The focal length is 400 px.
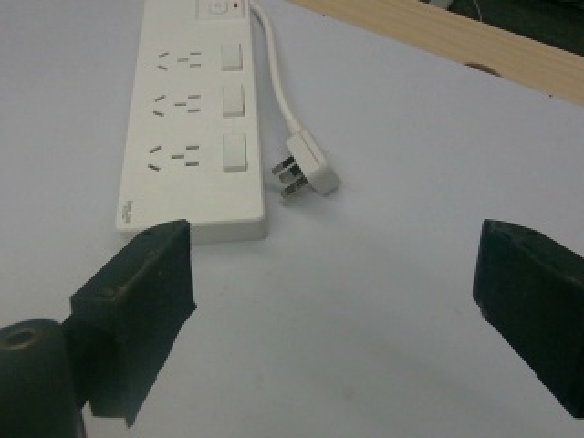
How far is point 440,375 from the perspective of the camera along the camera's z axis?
0.211 m

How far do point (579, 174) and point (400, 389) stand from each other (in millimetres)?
199

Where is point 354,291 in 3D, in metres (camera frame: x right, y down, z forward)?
(0.037, 0.042, 0.233)

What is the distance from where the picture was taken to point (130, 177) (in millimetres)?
241

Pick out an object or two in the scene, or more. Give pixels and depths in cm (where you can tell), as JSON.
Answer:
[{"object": "cord", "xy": [272, 62]}, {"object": "strip", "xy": [188, 128], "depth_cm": 25.9}]

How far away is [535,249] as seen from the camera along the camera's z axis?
0.262ft

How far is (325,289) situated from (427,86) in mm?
188

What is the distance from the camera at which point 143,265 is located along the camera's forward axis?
75 mm

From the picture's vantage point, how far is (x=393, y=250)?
0.245m

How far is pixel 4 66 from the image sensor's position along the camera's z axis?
320 millimetres

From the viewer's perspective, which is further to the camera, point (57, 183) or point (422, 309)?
point (57, 183)

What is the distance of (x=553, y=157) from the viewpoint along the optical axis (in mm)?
279

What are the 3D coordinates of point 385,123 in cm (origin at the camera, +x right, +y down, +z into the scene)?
(7.0, -7.1, 29.4)

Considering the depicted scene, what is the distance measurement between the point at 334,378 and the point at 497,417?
85 mm

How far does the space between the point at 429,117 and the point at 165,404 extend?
25.8cm

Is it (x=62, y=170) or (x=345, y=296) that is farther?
(x=62, y=170)

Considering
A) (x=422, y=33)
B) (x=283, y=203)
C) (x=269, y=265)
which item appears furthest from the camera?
(x=422, y=33)

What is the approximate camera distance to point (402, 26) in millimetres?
381
